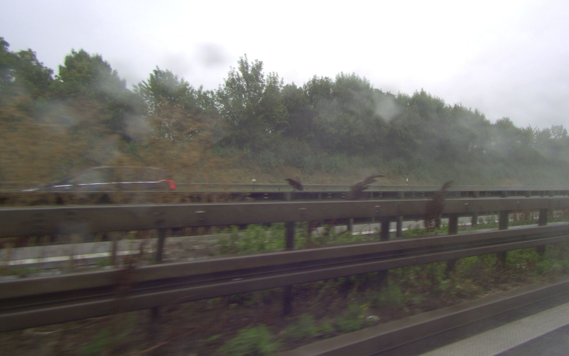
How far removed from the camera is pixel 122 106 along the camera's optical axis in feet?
85.4

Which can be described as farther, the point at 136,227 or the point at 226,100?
the point at 226,100

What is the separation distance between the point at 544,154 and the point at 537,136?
4.46 meters

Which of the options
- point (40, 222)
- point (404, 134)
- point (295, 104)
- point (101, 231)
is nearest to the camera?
point (40, 222)

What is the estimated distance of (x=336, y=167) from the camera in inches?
1299

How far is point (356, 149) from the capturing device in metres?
38.0

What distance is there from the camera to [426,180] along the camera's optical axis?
37358 millimetres

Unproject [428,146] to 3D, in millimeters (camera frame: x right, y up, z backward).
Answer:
(19478, 4039, -45109)

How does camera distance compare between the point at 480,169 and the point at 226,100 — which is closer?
the point at 226,100

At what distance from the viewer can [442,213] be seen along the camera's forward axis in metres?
4.26

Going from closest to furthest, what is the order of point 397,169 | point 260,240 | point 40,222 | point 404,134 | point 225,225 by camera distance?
1. point 40,222
2. point 225,225
3. point 260,240
4. point 397,169
5. point 404,134

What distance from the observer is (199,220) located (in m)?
2.95

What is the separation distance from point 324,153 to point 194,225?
31804 mm

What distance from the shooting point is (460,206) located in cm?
457

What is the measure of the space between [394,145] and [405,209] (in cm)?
3974

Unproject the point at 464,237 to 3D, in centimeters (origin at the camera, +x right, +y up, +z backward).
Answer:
(235, -74, -433)

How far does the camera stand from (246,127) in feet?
105

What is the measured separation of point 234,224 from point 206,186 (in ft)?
4.06

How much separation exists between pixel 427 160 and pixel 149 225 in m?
43.7

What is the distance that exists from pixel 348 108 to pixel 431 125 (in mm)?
14960

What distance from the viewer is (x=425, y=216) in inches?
158

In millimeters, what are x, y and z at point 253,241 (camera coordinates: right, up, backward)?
(-416, -828, -4690)

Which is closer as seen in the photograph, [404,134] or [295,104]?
[295,104]
